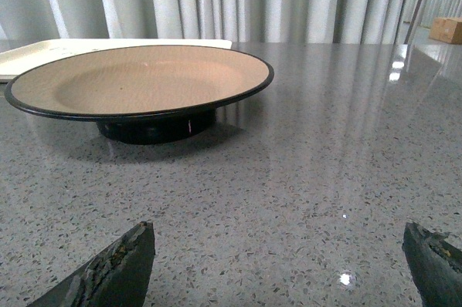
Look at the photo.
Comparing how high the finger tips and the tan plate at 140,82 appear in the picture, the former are lower.
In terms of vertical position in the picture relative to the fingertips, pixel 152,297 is further down.
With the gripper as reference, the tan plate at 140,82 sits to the left.
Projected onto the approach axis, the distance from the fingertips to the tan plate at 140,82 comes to 25.3 cm.
